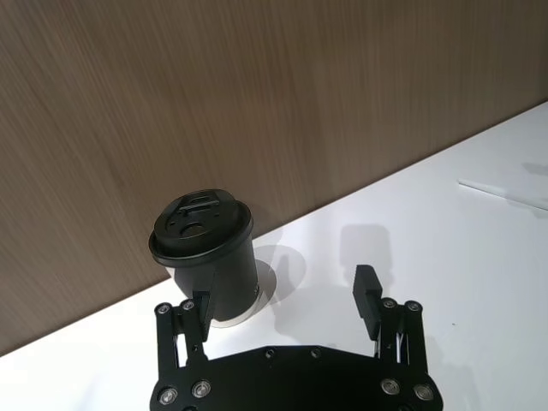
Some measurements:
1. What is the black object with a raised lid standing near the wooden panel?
It is a black disposable-style coffee cup with a lid.
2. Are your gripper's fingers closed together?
No, the gripper's fingers are spread wide apart.
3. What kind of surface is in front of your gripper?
A smooth white tabletop
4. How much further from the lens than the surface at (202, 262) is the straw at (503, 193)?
14.2 centimeters
